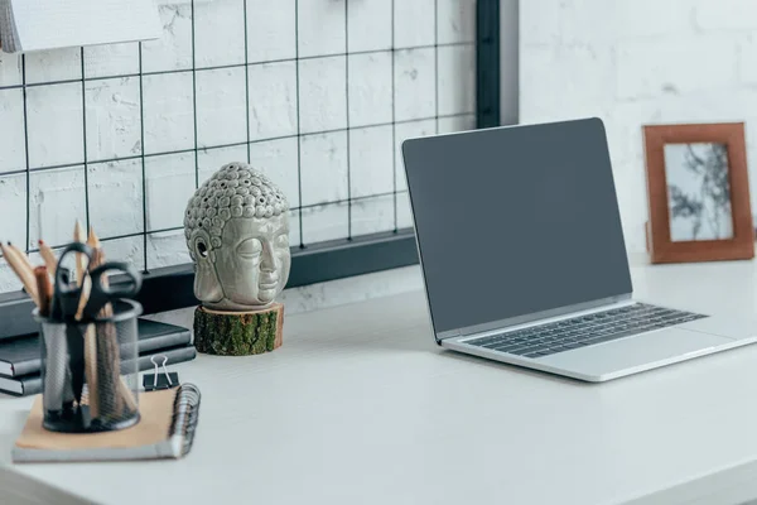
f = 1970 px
real distance the laptop keyboard seen at x=583, y=331 to the notebook seen at x=125, y=443: 55 centimeters
required jaw opening for the scissors: 6 centimeters
the buddha head statue width estimate: 10 centimeters
far object the buddha head statue vs the notebook seen at x=125, y=443: the buddha head statue
farther from camera (the scissors vs the laptop keyboard): the laptop keyboard
